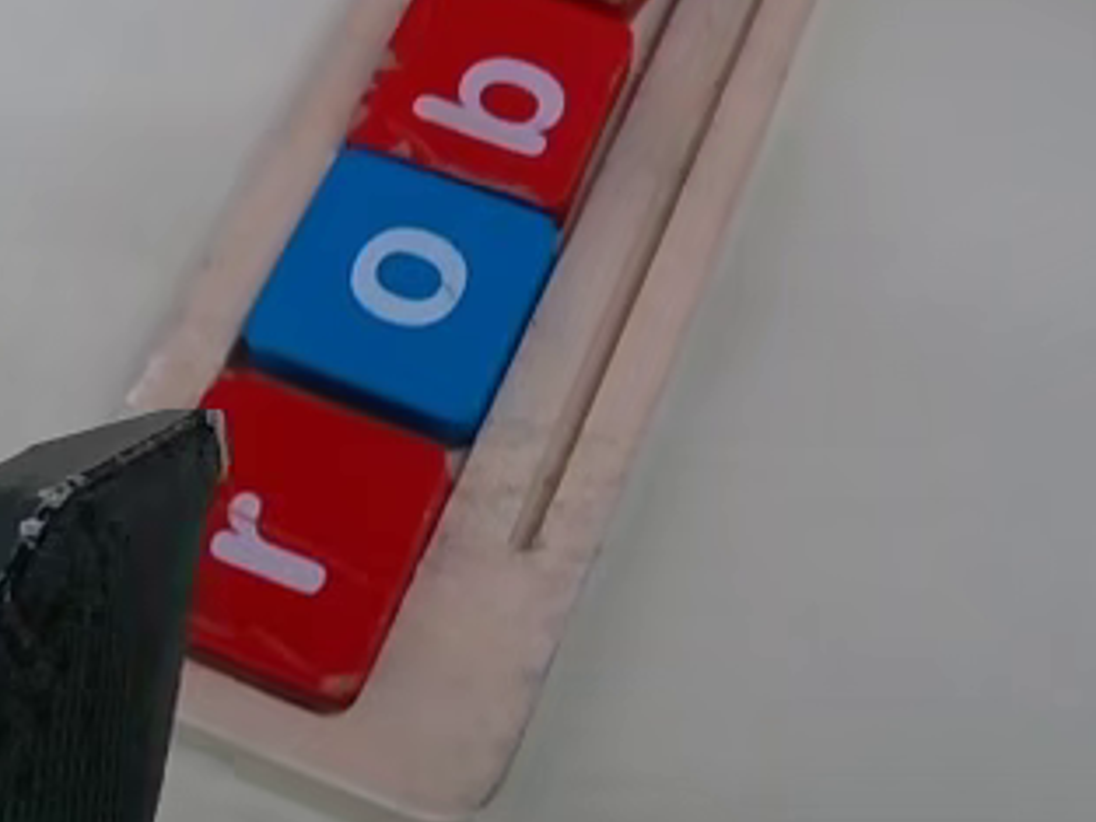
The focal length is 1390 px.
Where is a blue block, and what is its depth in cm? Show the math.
Pixel: (411, 274)
Endpoints: (287, 242), (520, 337)
Size in pixels = sqrt((520 - 287)**2 + (337 - 242)**2) = 252 px
Actual size ~ 3.1 cm
Distance from the camera = focal length * actual size / size in pixels = 1390 * 3.1 / 252 = 17.1 cm
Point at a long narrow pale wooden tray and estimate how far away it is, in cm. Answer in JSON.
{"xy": [425, 739], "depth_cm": 14.7}
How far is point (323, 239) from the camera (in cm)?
16.9
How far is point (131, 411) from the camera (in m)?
0.161
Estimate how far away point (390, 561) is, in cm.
15.4
